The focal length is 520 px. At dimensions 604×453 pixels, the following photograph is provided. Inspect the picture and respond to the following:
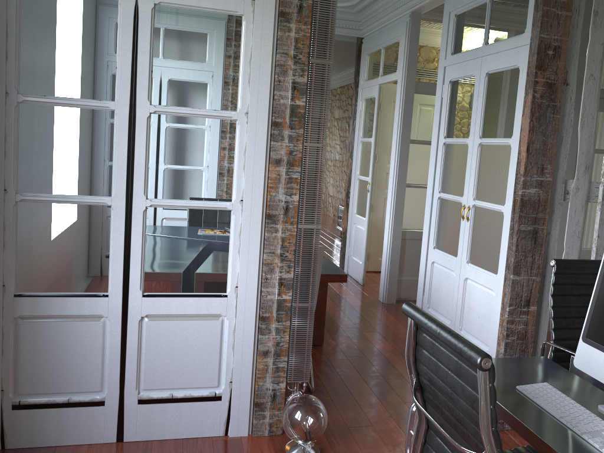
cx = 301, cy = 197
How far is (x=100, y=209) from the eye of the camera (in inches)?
94.0

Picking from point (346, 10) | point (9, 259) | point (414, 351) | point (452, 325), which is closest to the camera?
point (414, 351)

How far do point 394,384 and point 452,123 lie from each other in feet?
6.49

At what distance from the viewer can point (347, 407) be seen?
3009 millimetres

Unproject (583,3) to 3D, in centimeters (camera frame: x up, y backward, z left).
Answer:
(101, -273, -147)

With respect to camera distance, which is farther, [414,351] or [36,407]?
[36,407]

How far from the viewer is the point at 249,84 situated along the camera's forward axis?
246cm

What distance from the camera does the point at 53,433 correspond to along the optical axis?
7.99 feet

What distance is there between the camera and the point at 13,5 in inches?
86.7

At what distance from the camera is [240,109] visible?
246 centimetres

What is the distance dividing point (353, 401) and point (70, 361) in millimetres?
1589

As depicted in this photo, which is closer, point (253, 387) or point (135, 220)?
point (135, 220)

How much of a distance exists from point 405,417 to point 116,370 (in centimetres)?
159

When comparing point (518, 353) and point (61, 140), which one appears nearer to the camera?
point (61, 140)

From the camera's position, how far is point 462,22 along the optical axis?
3.96m

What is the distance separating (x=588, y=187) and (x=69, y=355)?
2.81 meters

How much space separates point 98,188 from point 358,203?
396cm

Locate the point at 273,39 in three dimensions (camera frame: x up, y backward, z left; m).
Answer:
(0.74, -2.47, 0.13)

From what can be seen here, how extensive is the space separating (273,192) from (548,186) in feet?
4.81

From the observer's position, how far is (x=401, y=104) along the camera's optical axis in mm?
4944

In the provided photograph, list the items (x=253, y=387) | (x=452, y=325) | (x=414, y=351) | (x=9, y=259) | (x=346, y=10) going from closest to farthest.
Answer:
(x=414, y=351) < (x=9, y=259) < (x=253, y=387) < (x=452, y=325) < (x=346, y=10)

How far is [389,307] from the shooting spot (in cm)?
502

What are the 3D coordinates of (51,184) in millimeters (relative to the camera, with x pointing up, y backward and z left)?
(55, -2330, 1117)
